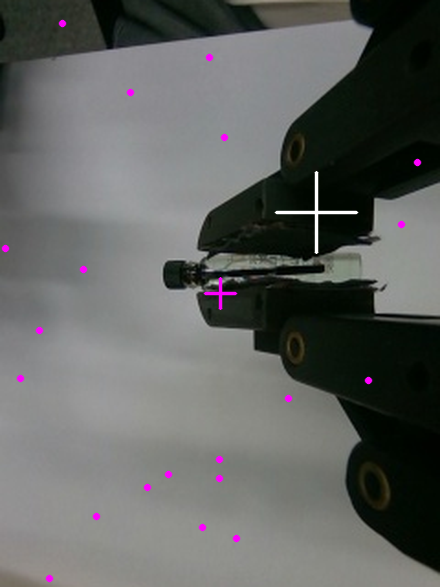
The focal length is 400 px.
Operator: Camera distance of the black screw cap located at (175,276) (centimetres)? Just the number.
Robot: 9.3
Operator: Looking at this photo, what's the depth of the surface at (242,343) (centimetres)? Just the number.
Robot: 21.5
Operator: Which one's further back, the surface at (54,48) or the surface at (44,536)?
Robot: surface at (54,48)
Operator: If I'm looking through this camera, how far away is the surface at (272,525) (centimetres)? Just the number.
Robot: 20.5
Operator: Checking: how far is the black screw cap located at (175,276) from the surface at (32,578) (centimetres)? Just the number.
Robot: 26.6
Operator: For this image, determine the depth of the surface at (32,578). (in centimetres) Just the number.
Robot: 24.6
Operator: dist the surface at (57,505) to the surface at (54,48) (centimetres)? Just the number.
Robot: 114.0
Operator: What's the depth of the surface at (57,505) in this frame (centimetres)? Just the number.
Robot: 24.4
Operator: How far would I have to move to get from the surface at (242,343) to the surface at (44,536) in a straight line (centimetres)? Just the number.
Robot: 18.0
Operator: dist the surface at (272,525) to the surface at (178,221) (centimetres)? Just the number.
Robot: 17.4
